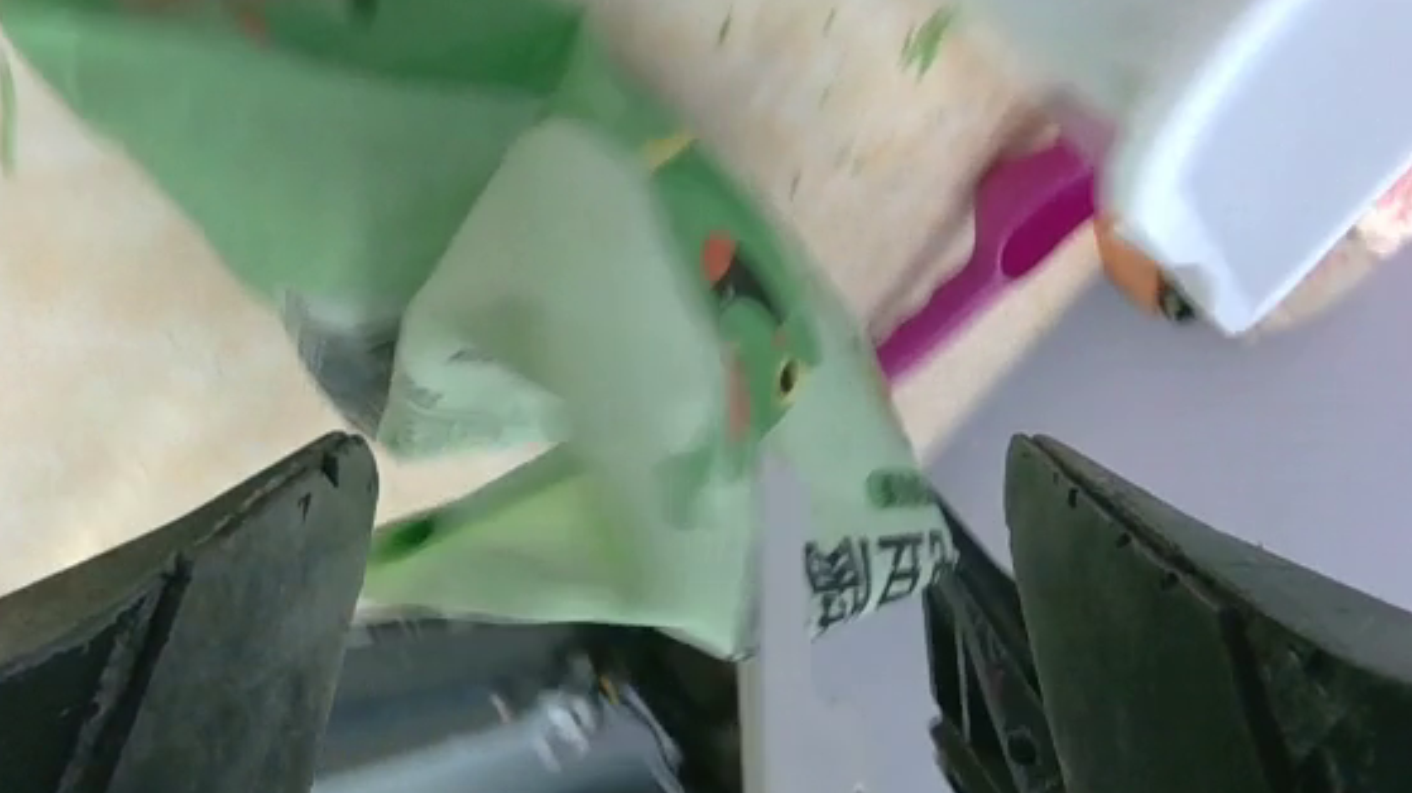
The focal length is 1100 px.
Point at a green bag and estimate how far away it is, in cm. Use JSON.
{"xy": [531, 281], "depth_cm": 18.6}
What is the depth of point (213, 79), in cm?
20.9
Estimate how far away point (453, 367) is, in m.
0.20
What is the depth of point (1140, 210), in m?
0.23
